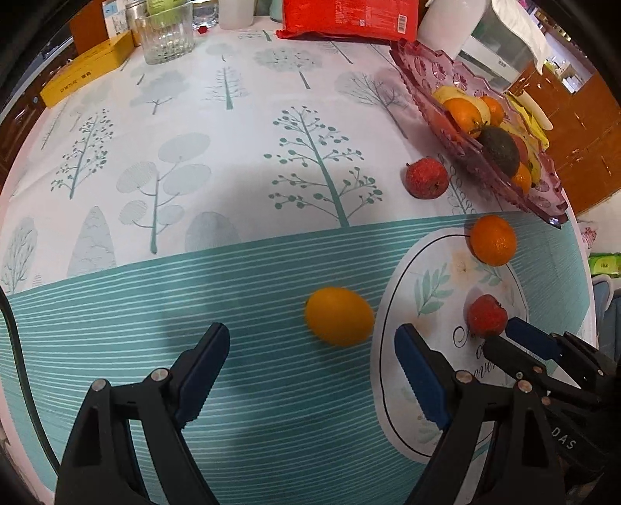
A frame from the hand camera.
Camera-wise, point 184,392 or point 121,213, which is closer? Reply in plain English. Between point 121,213 and point 184,392, the nearer to the camera turns out to be point 184,392.
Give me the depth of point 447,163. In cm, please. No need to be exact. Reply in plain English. Point 447,163 lies at roughly 20 centimetres from the camera.
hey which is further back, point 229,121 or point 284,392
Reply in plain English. Given point 229,121 and point 284,392, the farther one from the lens is point 229,121.
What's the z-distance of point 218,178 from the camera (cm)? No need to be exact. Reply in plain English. Point 218,178 is at a depth of 15 centimetres.
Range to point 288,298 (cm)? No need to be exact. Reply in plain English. Point 288,298 is at a depth of 14 centimetres.
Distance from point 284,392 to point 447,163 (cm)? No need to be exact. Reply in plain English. The segment joining point 447,163 and point 284,392 has a length of 25 centimetres.
